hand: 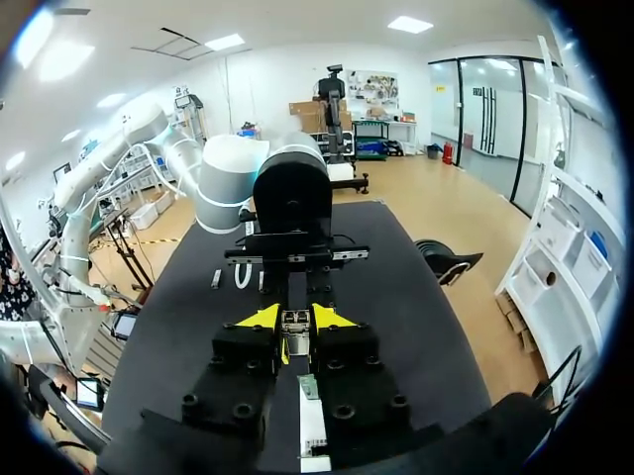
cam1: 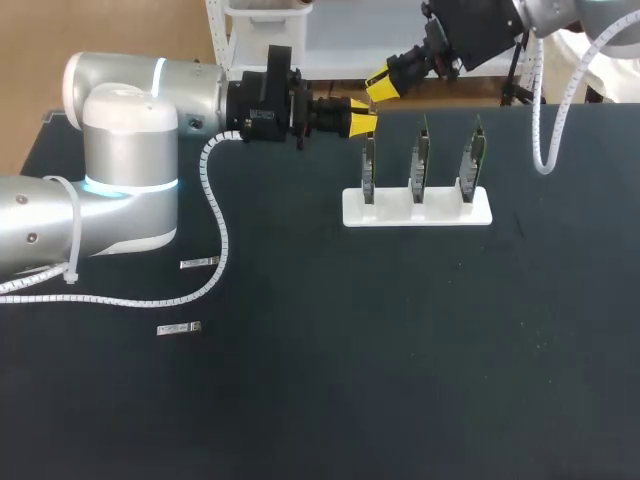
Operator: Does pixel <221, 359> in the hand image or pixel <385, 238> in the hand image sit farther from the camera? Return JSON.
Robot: {"estimate": "pixel <385, 238> in the hand image"}
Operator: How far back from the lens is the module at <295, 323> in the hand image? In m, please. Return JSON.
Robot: {"estimate_m": 0.11}
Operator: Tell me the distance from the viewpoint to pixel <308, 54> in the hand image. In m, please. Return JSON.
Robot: {"estimate_m": 2.66}
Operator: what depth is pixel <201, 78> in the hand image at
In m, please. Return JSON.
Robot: {"estimate_m": 2.70}
